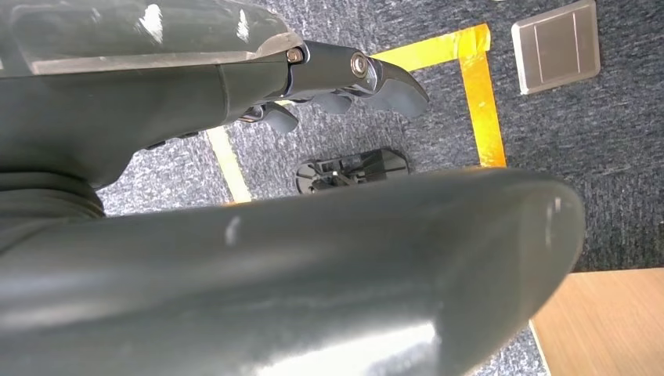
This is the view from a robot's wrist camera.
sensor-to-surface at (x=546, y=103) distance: 23.2 inches.
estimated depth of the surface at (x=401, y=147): 26.7 inches.
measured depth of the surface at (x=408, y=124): 25.8 inches.
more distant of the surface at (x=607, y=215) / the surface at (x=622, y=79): The surface at (x=607, y=215).
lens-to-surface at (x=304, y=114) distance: 27.3 inches.
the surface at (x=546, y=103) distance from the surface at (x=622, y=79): 4.5 inches.
